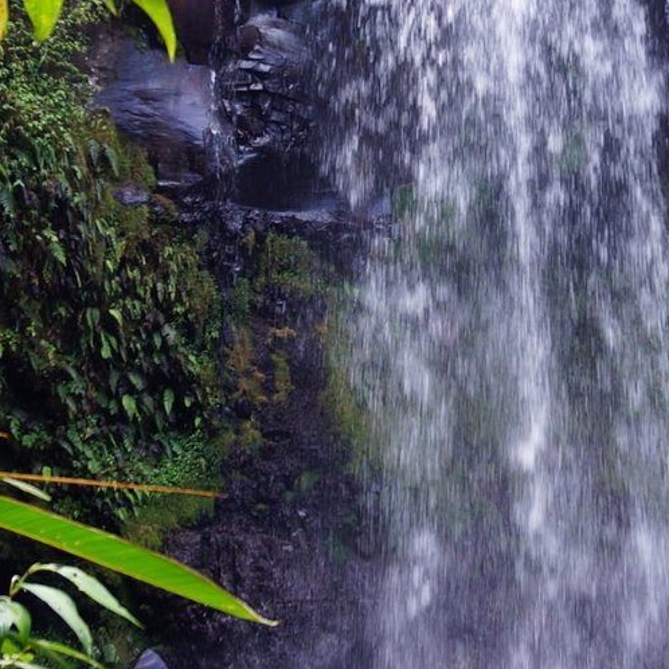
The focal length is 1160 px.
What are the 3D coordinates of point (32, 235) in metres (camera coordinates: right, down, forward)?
(-1.89, -0.64, 7.51)

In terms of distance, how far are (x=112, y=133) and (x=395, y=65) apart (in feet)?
7.98

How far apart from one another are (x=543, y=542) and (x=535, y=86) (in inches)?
142

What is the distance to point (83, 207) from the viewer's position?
7780 millimetres

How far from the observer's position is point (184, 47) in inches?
342

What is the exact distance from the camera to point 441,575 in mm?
8048

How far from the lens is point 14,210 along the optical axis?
24.4 ft

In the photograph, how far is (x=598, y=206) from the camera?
9.15 metres

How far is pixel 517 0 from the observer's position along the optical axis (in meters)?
9.36

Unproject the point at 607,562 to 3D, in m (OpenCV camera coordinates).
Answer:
(1.93, 1.59, 8.24)

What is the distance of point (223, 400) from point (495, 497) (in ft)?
6.68

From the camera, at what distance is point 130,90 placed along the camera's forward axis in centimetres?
854

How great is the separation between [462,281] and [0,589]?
389cm

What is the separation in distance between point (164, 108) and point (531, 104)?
2925 millimetres

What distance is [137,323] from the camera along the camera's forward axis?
318 inches

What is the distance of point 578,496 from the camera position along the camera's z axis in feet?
27.6

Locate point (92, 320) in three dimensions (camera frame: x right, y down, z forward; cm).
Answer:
(-157, -11, 779)

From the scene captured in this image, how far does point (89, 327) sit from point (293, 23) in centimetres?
326
